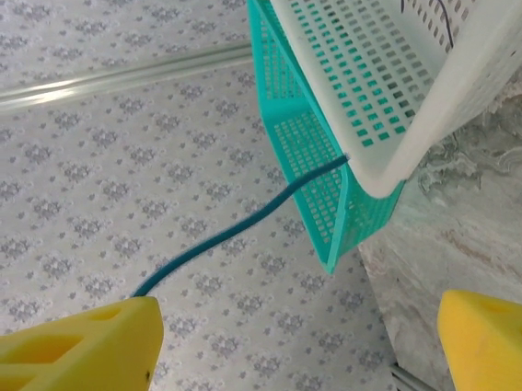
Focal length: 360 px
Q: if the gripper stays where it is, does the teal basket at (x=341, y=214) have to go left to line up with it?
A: Yep
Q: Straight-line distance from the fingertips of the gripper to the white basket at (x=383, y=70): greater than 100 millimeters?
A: Yep
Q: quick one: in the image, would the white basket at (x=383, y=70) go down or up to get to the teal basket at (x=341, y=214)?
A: Down
